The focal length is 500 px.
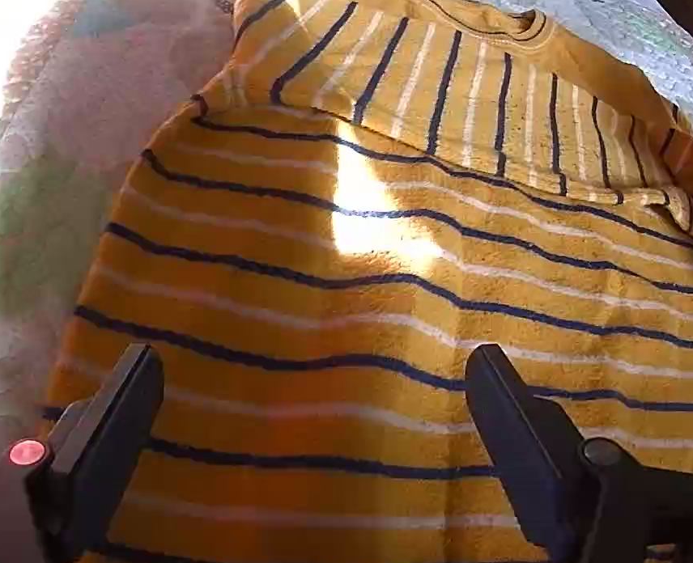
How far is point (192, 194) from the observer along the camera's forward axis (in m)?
0.216

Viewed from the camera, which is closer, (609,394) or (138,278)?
(138,278)

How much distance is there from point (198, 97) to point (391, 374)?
0.539 ft

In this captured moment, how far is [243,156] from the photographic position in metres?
0.234

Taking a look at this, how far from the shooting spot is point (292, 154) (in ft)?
0.789

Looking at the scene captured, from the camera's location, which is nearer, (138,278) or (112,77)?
(138,278)

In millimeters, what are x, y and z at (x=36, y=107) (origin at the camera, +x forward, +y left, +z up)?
(220, 169, 90)

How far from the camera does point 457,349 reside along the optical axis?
8.49 inches

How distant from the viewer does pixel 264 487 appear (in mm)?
159

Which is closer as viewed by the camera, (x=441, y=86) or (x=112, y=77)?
(x=112, y=77)

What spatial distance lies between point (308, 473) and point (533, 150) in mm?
234

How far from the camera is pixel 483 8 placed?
0.379m

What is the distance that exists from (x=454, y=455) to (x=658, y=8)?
2.867ft

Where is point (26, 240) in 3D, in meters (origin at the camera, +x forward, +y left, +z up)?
(0.186, 0.140, 0.014)

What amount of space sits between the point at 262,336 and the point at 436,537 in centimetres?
10.4

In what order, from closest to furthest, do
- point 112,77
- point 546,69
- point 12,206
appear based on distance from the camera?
point 12,206 → point 112,77 → point 546,69

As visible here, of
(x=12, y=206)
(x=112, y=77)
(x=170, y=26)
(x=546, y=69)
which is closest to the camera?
(x=12, y=206)

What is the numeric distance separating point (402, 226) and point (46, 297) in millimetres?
162

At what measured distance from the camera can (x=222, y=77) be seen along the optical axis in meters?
0.245

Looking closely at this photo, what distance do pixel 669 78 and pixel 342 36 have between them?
40.2 cm

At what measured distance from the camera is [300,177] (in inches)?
9.23

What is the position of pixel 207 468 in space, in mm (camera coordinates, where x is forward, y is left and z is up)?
(161, 47, -67)

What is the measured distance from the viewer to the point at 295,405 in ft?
0.585
